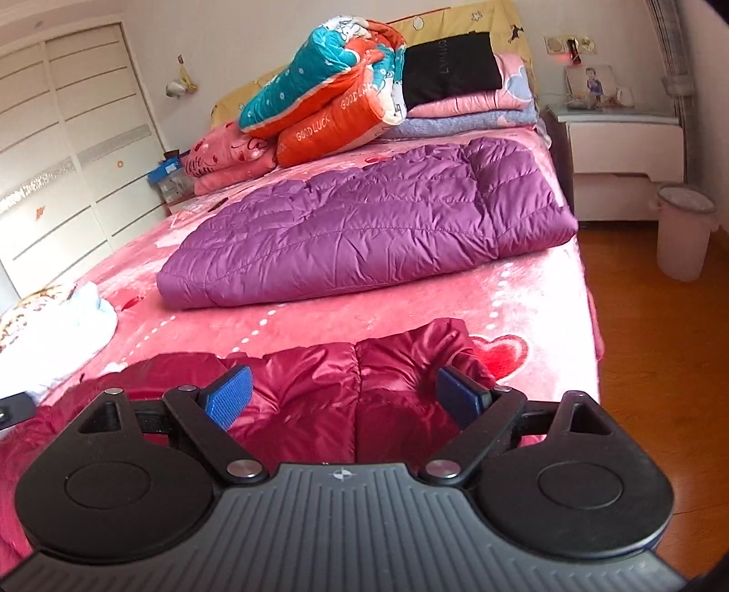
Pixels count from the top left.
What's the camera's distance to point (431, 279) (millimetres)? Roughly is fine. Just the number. 330
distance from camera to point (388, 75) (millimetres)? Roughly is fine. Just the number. 1027
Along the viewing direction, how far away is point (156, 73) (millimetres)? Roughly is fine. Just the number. 1905
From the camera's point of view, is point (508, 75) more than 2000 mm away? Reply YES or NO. NO
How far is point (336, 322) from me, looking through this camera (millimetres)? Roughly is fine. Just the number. 320
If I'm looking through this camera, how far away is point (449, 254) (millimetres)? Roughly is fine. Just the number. 303
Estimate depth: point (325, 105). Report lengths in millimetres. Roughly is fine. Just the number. 1078
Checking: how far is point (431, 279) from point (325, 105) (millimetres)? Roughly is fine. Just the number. 1008
